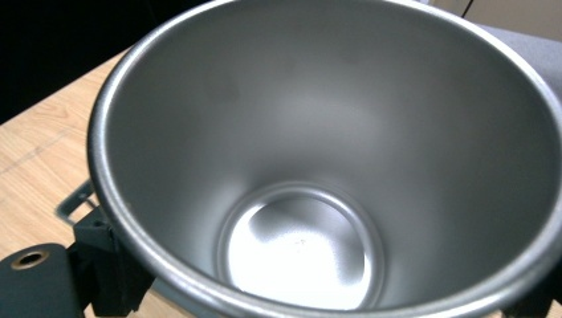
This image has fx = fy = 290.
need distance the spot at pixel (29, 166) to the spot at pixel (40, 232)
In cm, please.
9.2 cm
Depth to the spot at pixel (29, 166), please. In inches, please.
12.1 in
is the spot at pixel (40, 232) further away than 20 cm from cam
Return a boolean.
true
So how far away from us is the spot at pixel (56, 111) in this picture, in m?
0.362 m
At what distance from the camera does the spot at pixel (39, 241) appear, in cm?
25.4 cm
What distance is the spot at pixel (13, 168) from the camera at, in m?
0.306 m
